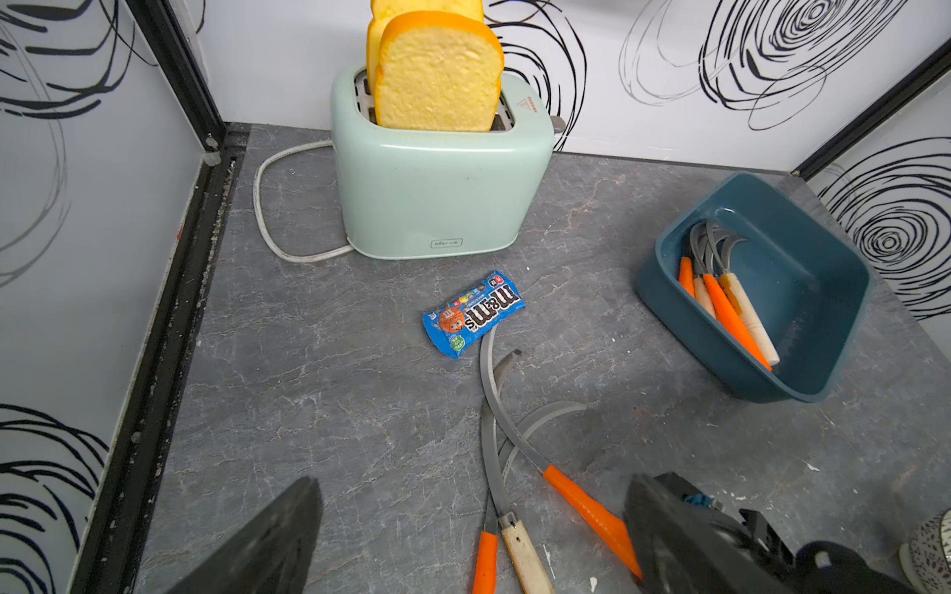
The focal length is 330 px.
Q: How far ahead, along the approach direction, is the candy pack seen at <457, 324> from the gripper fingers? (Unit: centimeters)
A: 26.6
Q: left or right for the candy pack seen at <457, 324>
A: left
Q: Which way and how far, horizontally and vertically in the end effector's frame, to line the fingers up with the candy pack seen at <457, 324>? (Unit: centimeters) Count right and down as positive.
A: -1.7, 10.9
